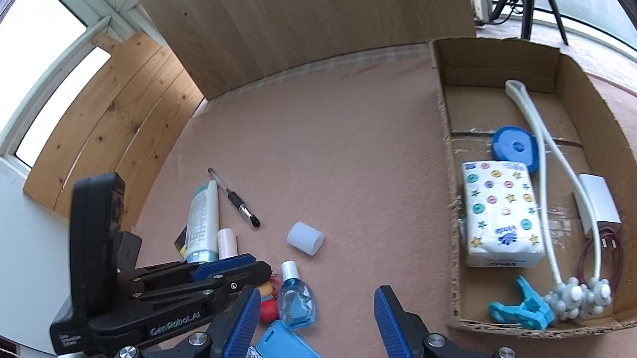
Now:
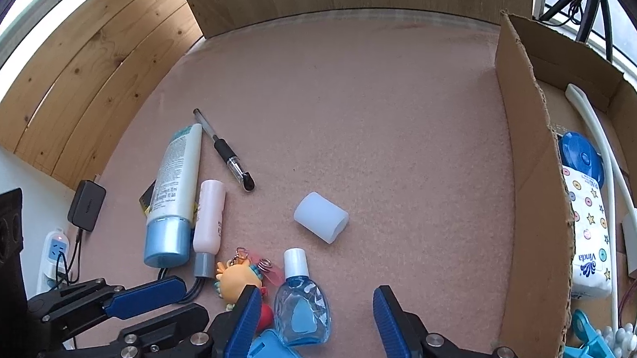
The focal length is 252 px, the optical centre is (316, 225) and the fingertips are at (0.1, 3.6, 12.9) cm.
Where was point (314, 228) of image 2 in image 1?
[301, 247]
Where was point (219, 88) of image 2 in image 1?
[224, 149]
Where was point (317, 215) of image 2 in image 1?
[302, 237]
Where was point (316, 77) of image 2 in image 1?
[296, 132]
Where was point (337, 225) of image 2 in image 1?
[315, 242]
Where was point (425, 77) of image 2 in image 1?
[378, 115]
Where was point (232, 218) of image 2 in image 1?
[247, 247]
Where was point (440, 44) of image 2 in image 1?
[392, 80]
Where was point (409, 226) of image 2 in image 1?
[367, 234]
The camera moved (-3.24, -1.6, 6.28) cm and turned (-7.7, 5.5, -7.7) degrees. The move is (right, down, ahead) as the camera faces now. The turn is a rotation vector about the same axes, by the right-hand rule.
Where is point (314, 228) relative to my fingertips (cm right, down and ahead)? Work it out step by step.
In image 1: (301, 247)
Lens distortion: small
Corrected for the turn = (301, 247) rotated by (7.7, -5.5, 7.7) degrees = (276, 209)
Shift in x = 276 - 314 = -38 px
Pixels from centre = 276 - 316 = -40 px
Depth = (focal length * move right - pixels from centre * move ahead) / shift = (252 * (-3.24) - (-40) * 6.28) / (-38) = (-816.48 - (-251.2)) / (-38) = -565.28 / (-38) = 14.9 cm
Right of the camera = (x - centre x) * depth / focal length = (314 - 316) * 14.9 / 252 = -0.1 cm
Down from the camera = (y - centre y) * depth / focal length = (228 - 225) * 14.9 / 252 = 0.2 cm
Offset = (right, down, depth) - fingertips = (-0.1, 0.2, 14.9) - (0.1, 3.6, 12.9) = (-0.2, -3.4, 2.0) cm
Would closing now pinch that exact spot? no
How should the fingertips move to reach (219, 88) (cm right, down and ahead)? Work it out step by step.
In image 1: (224, 149)
Lens distortion: too large to triangulate
Estimated depth ≈ 25.1 cm
Right of the camera ≈ -11.5 cm
Down from the camera ≈ -16.3 cm
Offset = (right, down, depth) - fingertips = (-11.5, -16.3, 25.1) - (0.1, 3.6, 12.9) = (-11.6, -19.9, 12.2) cm
Would closing now pinch that exact spot? no
